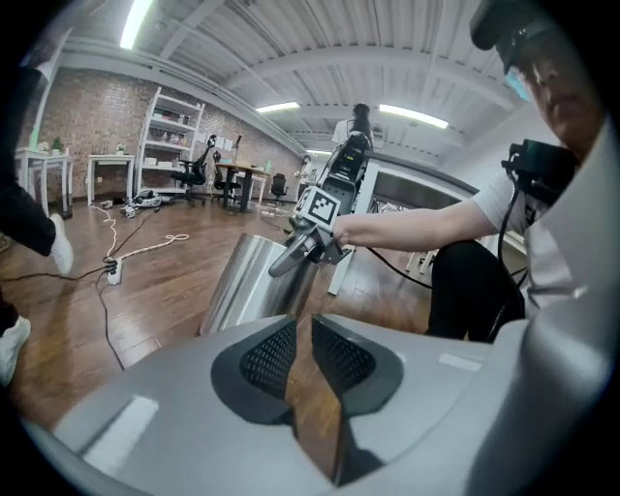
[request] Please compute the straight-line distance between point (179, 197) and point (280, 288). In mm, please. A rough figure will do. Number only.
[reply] 3295
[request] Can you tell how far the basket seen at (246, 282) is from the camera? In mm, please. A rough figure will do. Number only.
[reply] 260
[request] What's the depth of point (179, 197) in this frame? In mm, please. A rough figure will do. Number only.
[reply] 2220
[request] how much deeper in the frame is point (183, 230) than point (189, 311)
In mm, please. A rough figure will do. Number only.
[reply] 621
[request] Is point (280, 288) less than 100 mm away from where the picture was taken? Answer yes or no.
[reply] No.
